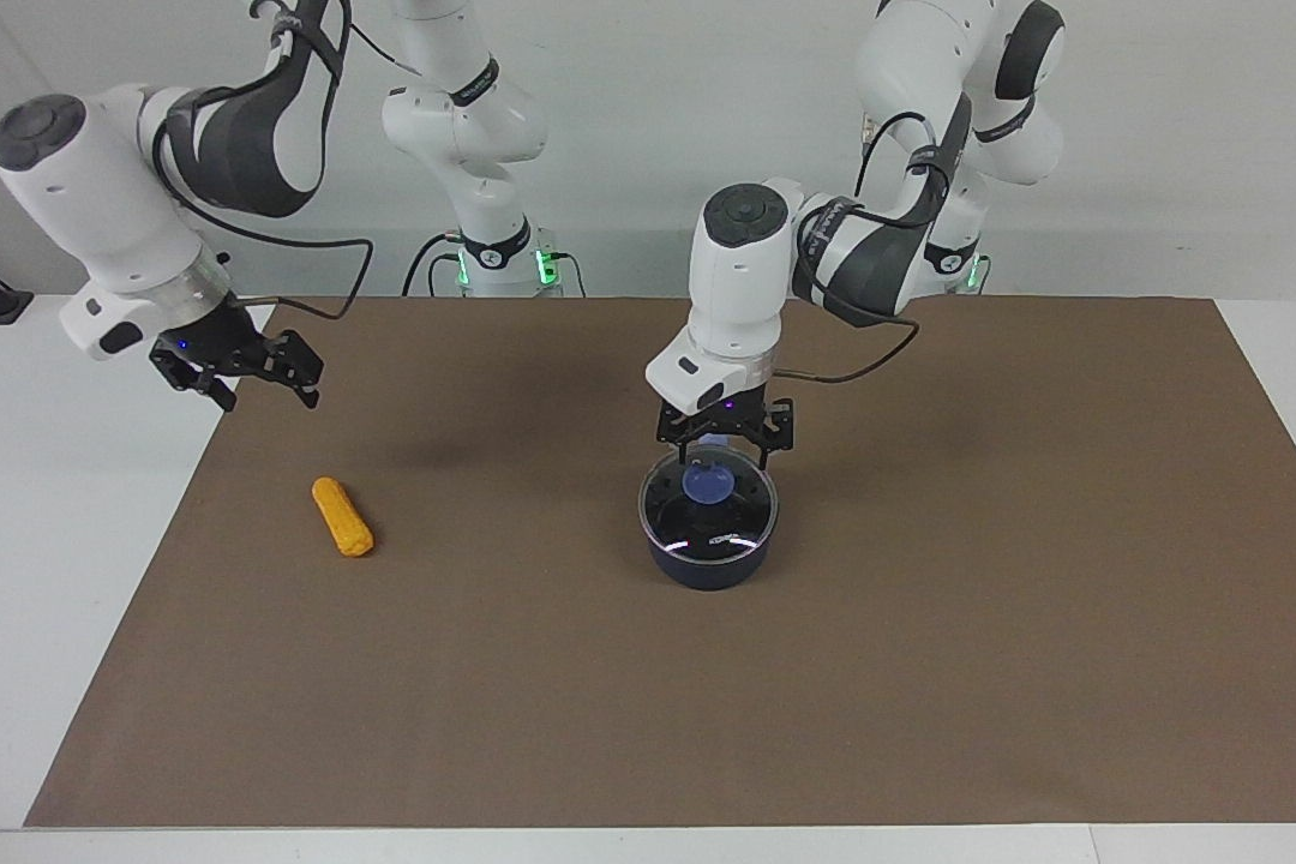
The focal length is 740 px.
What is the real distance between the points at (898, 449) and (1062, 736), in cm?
41.5
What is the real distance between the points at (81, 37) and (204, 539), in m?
1.223
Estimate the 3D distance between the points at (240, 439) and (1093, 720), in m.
1.174
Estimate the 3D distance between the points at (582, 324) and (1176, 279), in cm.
180.1
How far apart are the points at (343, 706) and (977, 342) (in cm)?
102.3
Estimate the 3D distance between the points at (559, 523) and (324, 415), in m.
0.407
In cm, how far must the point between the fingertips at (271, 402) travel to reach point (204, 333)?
15.7
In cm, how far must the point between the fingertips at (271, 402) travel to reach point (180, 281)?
21.6
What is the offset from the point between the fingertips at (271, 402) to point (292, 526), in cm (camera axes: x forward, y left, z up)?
16.1, 6.7, -15.7
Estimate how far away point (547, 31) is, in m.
1.504
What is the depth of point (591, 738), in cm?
82.5
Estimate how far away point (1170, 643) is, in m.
0.899
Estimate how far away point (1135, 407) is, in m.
1.114
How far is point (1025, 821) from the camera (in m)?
0.778
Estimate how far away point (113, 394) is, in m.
1.102
